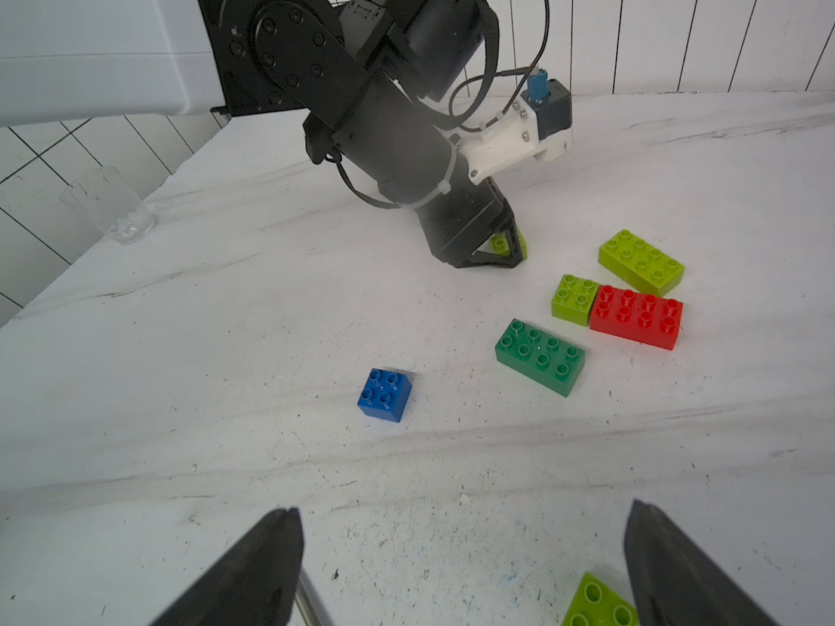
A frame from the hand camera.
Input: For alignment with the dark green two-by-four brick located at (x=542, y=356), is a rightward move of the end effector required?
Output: yep
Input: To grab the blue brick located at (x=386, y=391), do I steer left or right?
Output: left
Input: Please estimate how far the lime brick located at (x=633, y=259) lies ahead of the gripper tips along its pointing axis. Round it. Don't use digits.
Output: eleven inches
